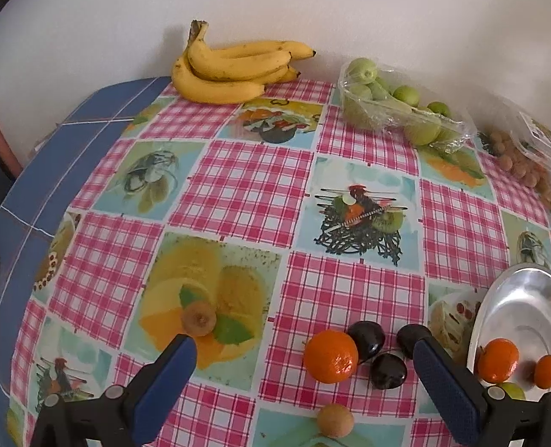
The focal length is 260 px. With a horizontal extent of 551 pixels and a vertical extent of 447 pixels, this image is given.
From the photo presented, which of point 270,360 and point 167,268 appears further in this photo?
point 167,268

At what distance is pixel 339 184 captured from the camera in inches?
10.15

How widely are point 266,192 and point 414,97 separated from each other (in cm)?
26.5

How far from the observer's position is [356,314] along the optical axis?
0.186 meters

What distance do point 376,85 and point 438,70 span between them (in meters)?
0.122

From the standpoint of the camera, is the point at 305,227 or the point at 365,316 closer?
the point at 365,316

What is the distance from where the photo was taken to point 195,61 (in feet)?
1.070

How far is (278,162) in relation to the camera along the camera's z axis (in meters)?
0.275

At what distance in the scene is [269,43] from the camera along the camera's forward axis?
0.337 meters

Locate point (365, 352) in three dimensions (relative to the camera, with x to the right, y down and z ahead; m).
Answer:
(0.060, 0.086, 0.154)

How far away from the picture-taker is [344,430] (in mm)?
123

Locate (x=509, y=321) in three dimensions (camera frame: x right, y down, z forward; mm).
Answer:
(230, 89, 166)

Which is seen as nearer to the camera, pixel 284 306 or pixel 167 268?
pixel 284 306

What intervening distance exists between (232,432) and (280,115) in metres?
0.352

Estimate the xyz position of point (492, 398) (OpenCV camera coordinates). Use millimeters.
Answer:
(66, 51, 45)

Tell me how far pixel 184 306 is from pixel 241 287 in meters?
0.050

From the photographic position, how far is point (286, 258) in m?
0.215

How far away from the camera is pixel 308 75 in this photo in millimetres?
391

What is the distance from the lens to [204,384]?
0.524 feet

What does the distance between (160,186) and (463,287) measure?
32.4 cm

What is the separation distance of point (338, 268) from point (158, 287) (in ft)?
0.506
